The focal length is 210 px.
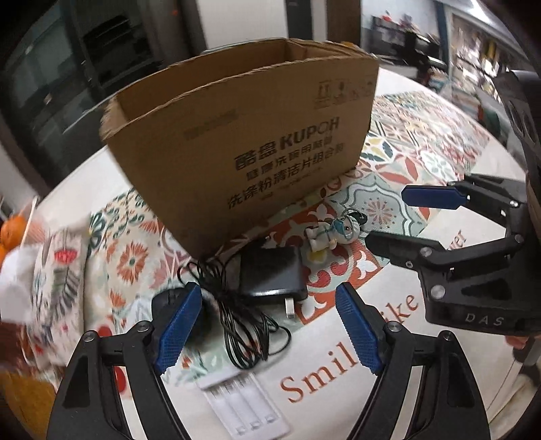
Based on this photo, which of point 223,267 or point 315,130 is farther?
point 223,267

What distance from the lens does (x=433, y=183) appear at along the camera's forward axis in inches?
8.90

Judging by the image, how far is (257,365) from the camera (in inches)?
5.69

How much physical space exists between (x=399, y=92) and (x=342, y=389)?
0.68 m

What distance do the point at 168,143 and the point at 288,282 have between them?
4.87 inches

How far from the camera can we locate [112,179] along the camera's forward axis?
0.31 meters

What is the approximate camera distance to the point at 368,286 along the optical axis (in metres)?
0.17

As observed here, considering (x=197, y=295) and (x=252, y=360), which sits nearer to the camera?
(x=197, y=295)

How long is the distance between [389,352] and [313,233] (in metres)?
0.14

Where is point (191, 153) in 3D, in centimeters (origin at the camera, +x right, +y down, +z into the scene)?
(-4.5, -4.5, 11.0)

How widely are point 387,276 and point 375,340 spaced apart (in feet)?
0.43

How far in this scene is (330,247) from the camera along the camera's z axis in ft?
0.59

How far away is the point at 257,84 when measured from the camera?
0.322ft

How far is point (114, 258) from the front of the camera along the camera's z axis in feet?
0.70

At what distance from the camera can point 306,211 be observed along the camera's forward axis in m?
0.22

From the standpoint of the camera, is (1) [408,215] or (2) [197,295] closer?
(2) [197,295]

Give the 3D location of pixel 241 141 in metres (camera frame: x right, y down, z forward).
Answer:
(-0.017, -0.057, 0.126)
